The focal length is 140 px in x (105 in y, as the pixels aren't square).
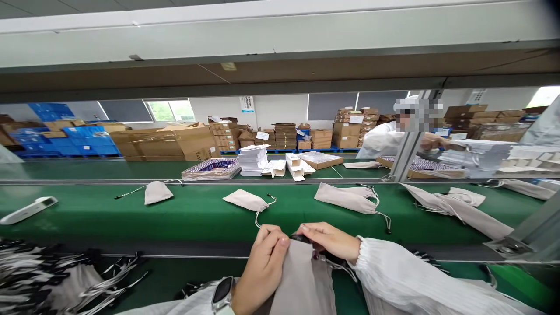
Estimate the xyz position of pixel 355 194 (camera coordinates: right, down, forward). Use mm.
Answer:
(230, 155, 439)

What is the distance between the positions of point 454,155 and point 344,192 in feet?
2.302

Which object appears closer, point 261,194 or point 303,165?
point 261,194

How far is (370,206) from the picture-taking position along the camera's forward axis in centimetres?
40.3

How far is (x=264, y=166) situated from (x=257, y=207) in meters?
0.315

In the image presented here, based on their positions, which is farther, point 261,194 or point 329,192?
point 261,194

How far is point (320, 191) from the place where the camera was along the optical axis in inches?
19.00

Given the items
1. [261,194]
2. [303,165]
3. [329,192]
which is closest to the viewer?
[329,192]

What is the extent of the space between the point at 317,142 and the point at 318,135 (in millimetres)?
214

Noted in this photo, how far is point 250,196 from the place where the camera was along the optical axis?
0.451 meters

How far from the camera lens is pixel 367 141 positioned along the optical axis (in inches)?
30.72

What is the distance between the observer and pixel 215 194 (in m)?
0.535

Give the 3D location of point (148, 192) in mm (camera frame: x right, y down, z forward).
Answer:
(-551, 183, 551)

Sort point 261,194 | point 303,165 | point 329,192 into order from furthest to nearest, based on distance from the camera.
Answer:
point 303,165 → point 261,194 → point 329,192

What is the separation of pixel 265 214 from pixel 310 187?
230 millimetres

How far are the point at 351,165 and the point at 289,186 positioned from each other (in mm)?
437

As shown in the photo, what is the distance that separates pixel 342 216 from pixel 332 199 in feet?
0.228

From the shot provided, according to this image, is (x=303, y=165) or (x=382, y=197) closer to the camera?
(x=382, y=197)

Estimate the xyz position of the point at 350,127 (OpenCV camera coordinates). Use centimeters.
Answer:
(157.2, -97.8, 319.8)

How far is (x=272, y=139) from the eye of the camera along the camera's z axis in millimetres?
3388

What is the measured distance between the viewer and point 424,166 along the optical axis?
680 millimetres

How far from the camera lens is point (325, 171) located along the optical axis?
730mm

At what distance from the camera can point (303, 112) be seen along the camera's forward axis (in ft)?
13.763
